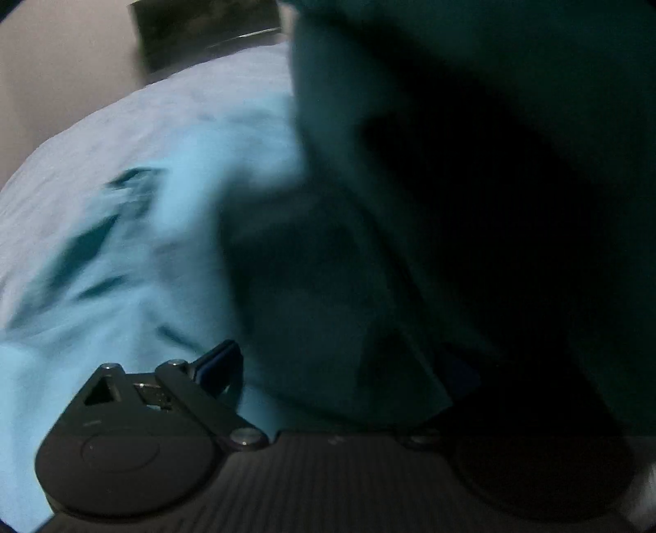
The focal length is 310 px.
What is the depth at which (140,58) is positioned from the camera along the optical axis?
1.23 meters

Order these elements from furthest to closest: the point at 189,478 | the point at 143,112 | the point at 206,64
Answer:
the point at 206,64
the point at 143,112
the point at 189,478

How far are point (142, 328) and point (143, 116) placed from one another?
523 millimetres

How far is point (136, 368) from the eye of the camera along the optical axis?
15.9cm

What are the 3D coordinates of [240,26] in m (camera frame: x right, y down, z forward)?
(-0.519, -1.363, 1.216)

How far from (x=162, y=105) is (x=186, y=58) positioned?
1245mm

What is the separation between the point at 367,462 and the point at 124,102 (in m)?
0.96

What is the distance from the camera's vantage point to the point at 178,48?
46.19 inches

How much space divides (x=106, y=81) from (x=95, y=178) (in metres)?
1.78

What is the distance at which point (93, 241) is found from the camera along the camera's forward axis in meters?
0.19

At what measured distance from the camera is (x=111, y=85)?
49.42 inches

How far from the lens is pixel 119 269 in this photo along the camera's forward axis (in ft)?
0.65

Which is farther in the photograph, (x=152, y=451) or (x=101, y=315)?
(x=101, y=315)

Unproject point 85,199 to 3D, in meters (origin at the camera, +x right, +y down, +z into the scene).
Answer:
(-0.338, -0.095, 0.297)

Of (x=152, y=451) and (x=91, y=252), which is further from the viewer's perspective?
(x=91, y=252)

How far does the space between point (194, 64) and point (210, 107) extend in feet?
4.60

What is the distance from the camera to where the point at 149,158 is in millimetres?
330

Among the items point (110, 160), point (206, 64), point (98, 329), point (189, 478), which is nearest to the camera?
point (189, 478)

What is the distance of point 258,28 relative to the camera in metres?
1.27

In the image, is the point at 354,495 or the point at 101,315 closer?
the point at 354,495

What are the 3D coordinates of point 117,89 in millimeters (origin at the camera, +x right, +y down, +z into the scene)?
(-1393, -1159, 1302)

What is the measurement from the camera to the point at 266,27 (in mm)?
1273

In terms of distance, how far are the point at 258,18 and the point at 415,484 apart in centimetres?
191.3
